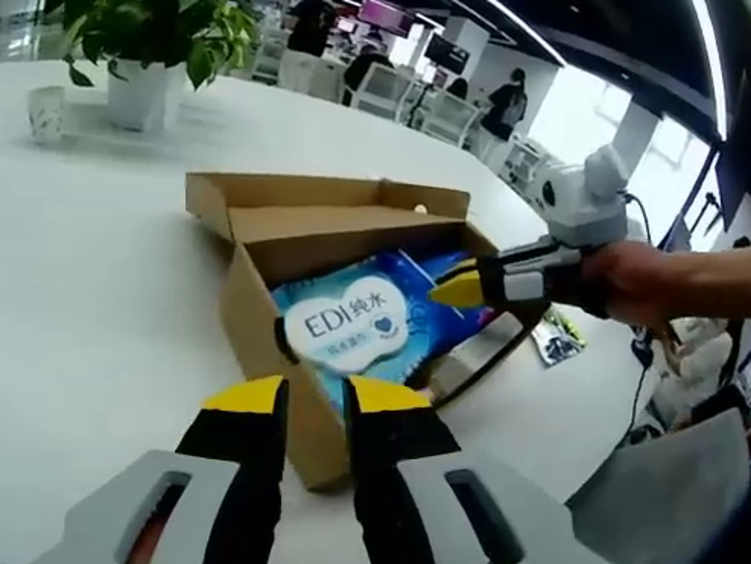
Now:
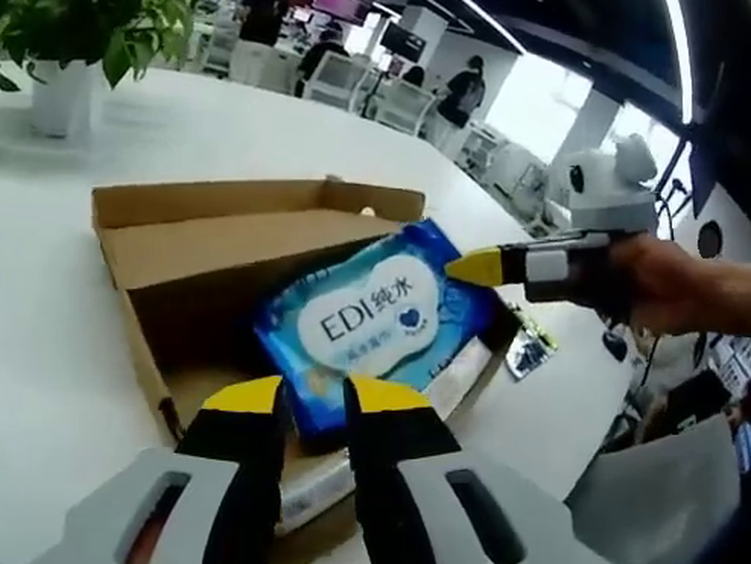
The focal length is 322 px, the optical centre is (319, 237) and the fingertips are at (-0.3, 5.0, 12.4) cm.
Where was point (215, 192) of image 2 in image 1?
[296, 183]
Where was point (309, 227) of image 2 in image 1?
[370, 218]
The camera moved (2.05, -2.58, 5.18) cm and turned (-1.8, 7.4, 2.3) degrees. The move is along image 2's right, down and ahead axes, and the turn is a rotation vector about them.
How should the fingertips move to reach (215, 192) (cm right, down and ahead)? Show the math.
Match in image 1: (296, 183)
Lens distortion: too large to triangulate
Estimated depth ≈ 32.9 cm
Right of the camera ≈ -11.1 cm
Down from the camera ≈ -4.8 cm
From the fingertips = (right, down, depth) - fingertips = (-11.1, -4.8, 32.9) - (-0.3, 5.0, 12.4) = (-10.8, -9.8, 20.5) cm
If I closed now, would that point be between the fingertips? no
